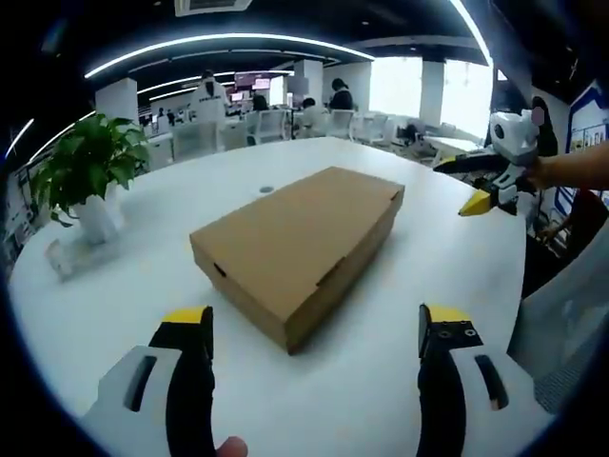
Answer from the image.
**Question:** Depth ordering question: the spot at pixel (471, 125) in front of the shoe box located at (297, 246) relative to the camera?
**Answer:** Nope.

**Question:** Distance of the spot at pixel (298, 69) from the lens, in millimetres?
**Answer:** That's 5341 millimetres.

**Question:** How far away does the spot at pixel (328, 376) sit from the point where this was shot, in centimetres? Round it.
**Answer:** The camera is 16 centimetres from the spot at pixel (328, 376).

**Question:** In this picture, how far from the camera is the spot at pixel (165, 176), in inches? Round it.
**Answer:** Around 26 inches.

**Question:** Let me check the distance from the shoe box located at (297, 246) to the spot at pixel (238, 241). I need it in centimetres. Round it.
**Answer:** That's roughly 6 centimetres.

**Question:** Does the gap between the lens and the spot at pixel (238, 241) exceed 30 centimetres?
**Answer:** Nope.

